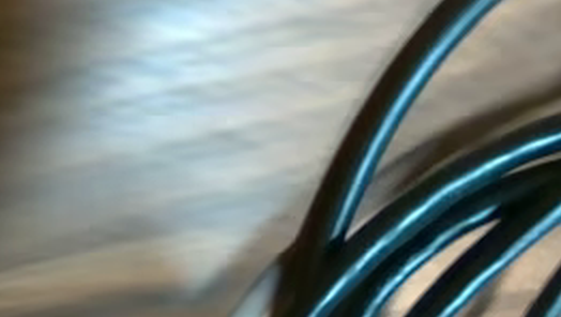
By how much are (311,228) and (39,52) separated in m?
0.04

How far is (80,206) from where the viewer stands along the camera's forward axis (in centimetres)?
7.5

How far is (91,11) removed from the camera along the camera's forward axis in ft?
0.23

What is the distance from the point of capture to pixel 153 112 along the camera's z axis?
0.246 feet

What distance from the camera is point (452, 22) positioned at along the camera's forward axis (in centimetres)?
8.6

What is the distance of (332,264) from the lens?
0.09m

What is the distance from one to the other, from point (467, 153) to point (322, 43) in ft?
0.09

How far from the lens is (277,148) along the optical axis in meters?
0.08

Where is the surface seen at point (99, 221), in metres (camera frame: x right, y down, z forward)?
(-0.020, 0.007, 0.076)

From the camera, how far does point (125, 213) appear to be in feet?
0.25

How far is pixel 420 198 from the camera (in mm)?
88

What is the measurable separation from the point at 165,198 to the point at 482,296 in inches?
2.11

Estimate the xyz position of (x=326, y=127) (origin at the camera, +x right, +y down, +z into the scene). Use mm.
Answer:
(5, -3, 85)

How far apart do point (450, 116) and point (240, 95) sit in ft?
0.10

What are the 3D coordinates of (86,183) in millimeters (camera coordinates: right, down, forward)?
(-21, 3, 74)

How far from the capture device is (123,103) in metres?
0.07

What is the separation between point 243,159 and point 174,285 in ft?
0.06
